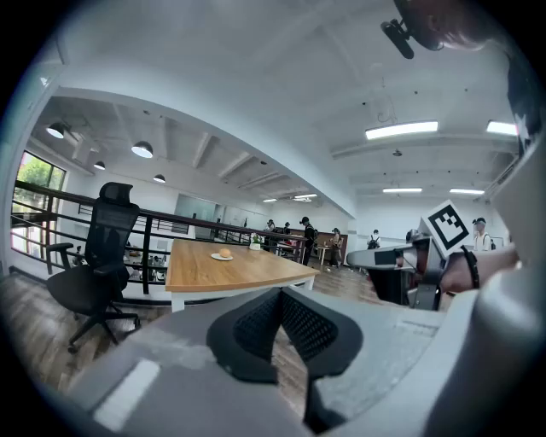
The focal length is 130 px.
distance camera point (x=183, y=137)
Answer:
about 3.57 meters
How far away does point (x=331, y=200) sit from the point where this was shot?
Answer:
about 3.38 meters
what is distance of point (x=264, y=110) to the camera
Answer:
about 1.82 meters
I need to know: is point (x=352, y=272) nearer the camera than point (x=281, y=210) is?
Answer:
yes
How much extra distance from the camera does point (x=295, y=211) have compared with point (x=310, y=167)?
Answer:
about 3.68 meters
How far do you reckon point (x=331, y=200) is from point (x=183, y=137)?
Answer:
about 5.38 meters
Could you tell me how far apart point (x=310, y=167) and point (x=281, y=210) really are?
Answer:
about 4.21 meters
